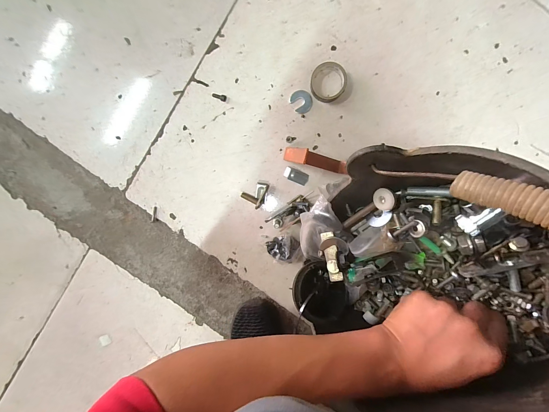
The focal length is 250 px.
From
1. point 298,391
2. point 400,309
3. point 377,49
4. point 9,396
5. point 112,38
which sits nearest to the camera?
point 298,391

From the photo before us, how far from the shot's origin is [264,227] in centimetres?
43.8

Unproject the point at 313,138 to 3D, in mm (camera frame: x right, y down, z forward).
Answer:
(63, -109, 407)

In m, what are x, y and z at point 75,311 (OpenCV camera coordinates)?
(-0.406, 0.215, 0.511)

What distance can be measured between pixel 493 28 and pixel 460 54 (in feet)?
0.178

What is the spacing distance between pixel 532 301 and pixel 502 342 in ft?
0.256

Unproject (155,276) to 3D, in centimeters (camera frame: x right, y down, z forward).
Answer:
(-22.7, 13.3, 47.7)

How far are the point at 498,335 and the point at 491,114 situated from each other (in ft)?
1.057

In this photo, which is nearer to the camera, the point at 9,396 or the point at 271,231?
the point at 271,231

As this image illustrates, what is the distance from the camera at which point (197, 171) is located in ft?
1.409

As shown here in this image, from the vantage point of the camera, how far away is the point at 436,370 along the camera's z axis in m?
0.234

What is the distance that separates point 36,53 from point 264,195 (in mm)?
473

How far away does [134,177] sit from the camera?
446 mm

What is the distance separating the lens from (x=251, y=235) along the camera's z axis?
0.443 m

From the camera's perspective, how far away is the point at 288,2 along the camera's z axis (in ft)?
1.254

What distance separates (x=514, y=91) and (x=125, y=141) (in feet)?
2.042

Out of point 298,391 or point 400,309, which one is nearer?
point 298,391

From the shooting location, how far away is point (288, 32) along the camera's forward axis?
38.8 centimetres

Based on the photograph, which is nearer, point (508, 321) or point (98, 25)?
point (508, 321)

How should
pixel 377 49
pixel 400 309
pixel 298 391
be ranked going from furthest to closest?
pixel 377 49
pixel 400 309
pixel 298 391

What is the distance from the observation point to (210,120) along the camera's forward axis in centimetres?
41.6

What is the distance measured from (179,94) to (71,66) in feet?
0.656

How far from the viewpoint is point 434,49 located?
1.239 ft
